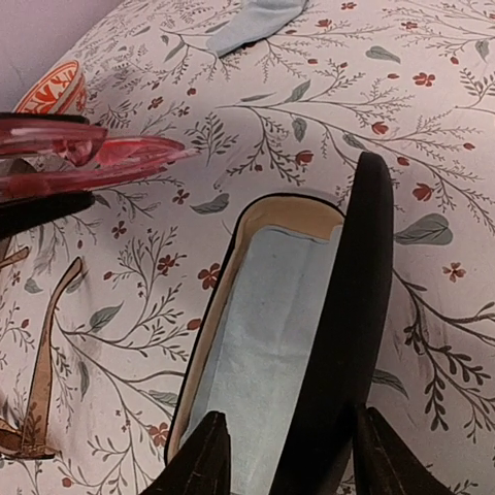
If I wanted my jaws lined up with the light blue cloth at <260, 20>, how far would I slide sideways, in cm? Left by 2.6 cm.
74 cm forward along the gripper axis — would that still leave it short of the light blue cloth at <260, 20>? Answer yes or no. No.
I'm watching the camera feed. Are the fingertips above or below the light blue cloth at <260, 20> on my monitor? Below.
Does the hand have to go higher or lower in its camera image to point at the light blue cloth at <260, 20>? Up.
